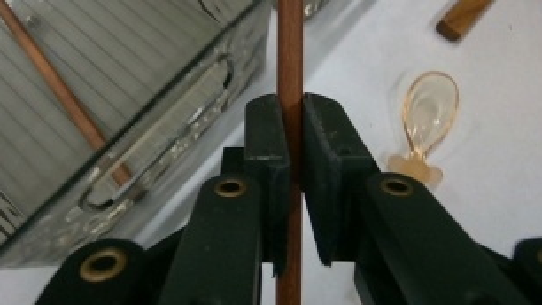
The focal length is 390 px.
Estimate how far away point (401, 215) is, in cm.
6.0
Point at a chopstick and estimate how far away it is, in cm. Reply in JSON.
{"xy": [75, 109], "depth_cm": 21.3}
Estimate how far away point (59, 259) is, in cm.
15.7
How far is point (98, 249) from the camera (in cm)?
6.0
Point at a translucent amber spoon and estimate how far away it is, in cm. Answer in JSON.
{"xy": [431, 98], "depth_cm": 22.3}
